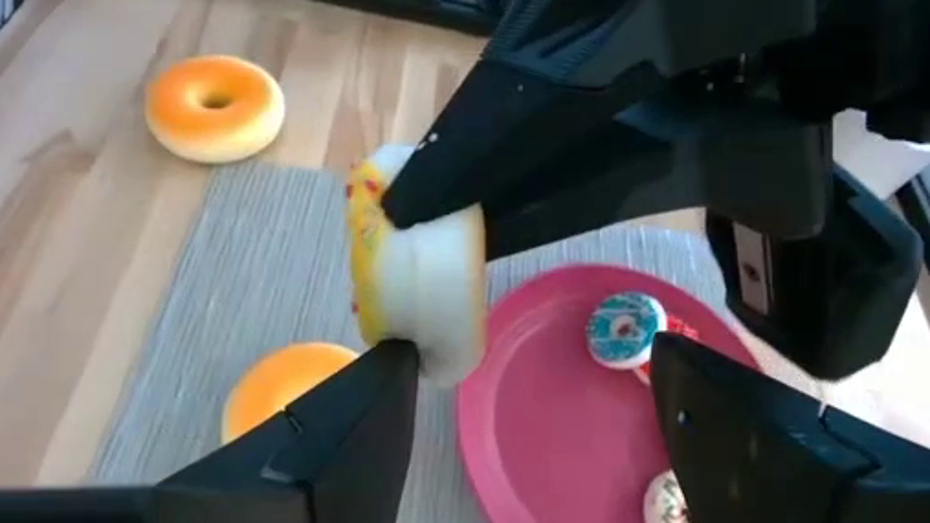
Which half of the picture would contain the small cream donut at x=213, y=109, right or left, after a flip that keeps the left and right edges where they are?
left

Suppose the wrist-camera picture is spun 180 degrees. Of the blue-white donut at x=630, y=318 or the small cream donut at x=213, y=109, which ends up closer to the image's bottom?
the small cream donut

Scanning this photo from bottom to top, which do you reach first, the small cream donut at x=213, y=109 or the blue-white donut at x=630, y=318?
the blue-white donut

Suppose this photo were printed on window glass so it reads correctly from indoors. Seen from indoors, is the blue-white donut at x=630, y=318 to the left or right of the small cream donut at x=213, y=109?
right

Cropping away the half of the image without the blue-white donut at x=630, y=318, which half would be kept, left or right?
right

